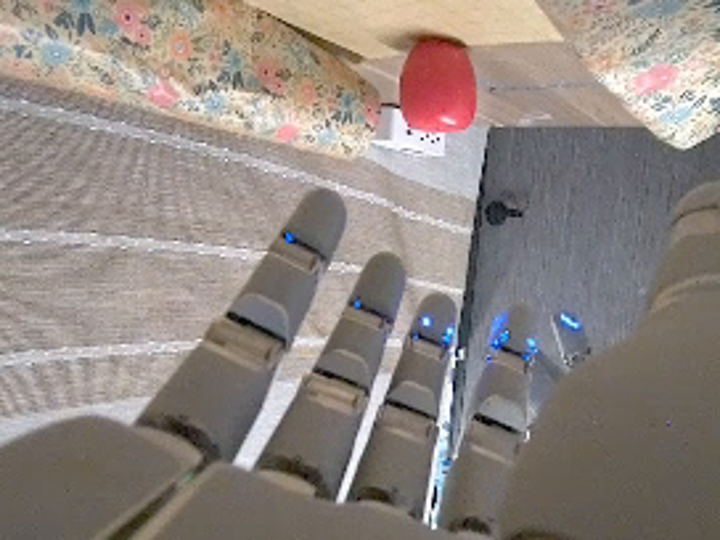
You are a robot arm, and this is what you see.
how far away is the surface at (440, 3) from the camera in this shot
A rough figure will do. About 48cm from the camera.
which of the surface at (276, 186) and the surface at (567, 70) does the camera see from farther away The surface at (276, 186), by depth.
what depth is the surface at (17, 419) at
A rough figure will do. Maybe 63cm.
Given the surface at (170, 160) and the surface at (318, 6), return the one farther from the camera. I'd go with the surface at (170, 160).
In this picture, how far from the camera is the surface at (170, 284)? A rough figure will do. Its depth is about 73cm.
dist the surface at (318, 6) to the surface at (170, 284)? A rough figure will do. Best guess: 35cm.
